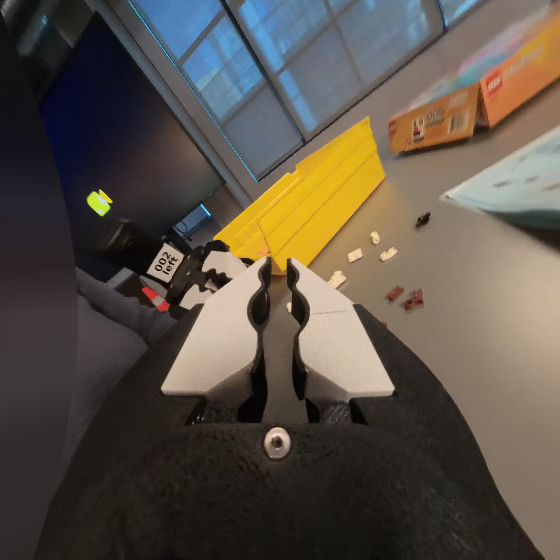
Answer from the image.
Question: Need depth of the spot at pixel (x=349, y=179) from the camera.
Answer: 37.4 centimetres.

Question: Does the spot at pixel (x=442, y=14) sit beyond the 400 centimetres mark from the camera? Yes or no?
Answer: no

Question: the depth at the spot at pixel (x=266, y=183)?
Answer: It's roughly 290.5 centimetres from the lens.

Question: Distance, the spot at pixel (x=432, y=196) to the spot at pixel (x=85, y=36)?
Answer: Looks like 185.5 centimetres.

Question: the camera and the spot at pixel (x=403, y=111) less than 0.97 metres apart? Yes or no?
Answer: yes

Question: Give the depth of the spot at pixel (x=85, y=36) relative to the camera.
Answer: About 118.4 centimetres from the camera.

